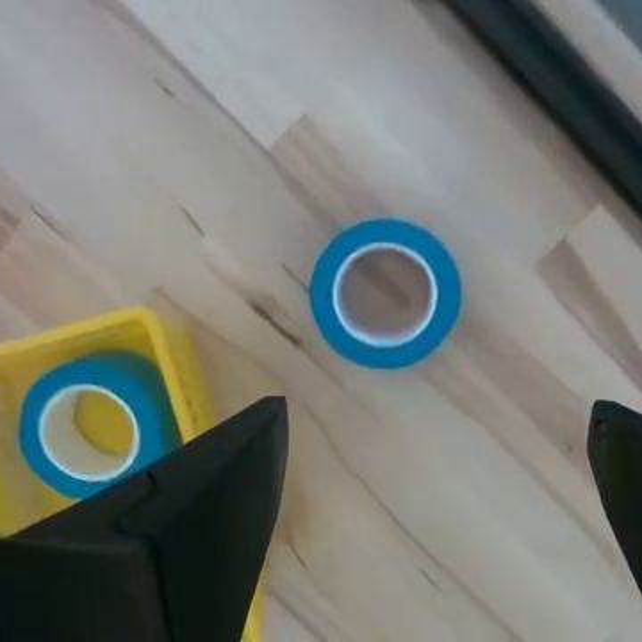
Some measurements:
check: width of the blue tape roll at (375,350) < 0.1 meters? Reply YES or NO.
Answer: YES
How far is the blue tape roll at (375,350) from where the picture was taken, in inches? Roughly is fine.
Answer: 9 inches
